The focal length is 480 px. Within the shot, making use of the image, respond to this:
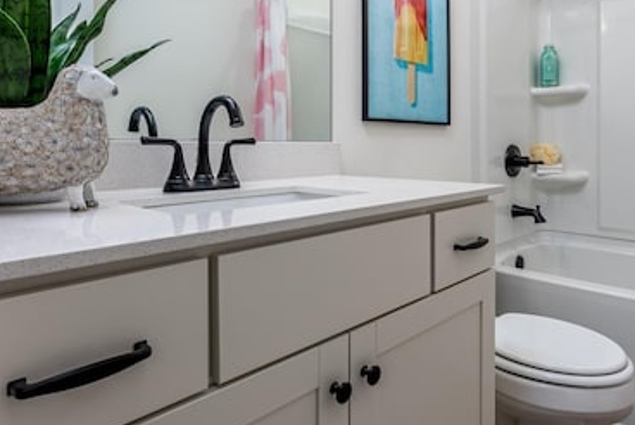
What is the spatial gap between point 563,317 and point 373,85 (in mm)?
1083

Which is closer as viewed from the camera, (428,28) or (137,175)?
(137,175)

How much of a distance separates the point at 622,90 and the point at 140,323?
7.44ft

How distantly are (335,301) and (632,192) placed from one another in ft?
6.38

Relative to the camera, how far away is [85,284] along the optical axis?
21.0 inches

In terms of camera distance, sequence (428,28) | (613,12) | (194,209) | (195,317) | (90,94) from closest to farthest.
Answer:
(195,317), (90,94), (194,209), (428,28), (613,12)

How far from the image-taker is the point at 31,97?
866 millimetres

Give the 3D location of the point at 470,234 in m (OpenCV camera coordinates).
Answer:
(0.33, 0.05, 1.00)

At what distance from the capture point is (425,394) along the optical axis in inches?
36.6

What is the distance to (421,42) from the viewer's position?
64.2 inches

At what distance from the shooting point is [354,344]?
0.78m

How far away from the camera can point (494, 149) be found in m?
2.01

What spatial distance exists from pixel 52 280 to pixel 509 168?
1.94 m

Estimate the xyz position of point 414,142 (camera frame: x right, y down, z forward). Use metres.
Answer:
(0.35, -0.25, 1.69)

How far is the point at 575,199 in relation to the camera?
225 centimetres

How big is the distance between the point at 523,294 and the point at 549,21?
1.43 meters

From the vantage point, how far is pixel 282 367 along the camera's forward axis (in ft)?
2.28

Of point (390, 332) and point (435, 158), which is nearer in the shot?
point (390, 332)

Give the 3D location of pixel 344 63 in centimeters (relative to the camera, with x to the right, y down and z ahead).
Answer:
(8, -46, 144)

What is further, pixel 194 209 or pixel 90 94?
pixel 194 209

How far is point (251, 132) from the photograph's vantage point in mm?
1279

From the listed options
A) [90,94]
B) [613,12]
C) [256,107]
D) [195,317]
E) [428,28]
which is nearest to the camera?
[195,317]

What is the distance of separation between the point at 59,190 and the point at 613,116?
221cm
